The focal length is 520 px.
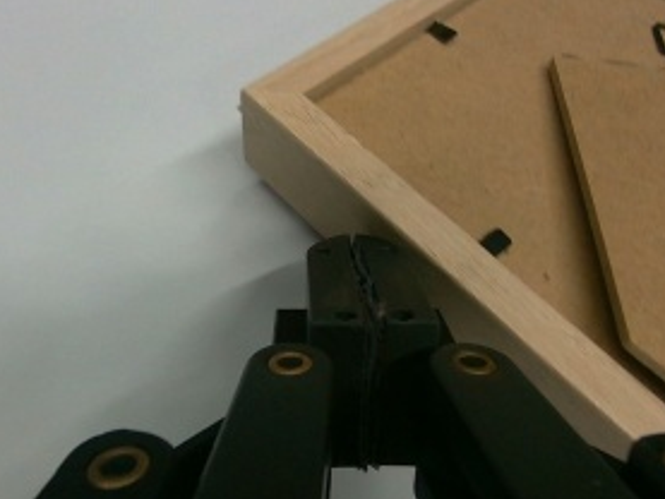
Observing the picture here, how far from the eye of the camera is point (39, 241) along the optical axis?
15.6cm

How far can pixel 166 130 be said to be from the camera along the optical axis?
0.18 metres

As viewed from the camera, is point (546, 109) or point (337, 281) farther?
point (546, 109)

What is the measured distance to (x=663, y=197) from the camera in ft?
0.52

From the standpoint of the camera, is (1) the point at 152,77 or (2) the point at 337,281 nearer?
(2) the point at 337,281

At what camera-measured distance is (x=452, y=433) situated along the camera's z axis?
0.217 feet

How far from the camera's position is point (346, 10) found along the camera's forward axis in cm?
21.9

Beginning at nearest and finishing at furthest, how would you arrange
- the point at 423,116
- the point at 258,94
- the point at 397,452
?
1. the point at 397,452
2. the point at 258,94
3. the point at 423,116

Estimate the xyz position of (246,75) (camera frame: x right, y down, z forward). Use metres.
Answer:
(-0.033, -0.066, 0.197)

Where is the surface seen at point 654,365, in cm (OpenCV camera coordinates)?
(7.8, 2.8, 13.0)

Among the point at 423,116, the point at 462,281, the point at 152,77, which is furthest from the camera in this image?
the point at 152,77

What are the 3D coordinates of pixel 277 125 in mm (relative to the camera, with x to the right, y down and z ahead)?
(-15, -33, 138)

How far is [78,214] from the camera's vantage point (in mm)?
162

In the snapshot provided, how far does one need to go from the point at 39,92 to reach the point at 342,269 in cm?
15.2

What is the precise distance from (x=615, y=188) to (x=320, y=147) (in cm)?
8.8

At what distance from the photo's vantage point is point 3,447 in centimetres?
12.7

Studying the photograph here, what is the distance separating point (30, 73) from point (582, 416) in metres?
0.21

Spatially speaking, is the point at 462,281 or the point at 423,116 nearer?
the point at 462,281

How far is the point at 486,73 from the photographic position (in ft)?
0.58

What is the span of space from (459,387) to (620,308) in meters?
0.09

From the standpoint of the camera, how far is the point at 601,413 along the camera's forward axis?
0.319ft

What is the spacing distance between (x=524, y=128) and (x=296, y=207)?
3.00 inches
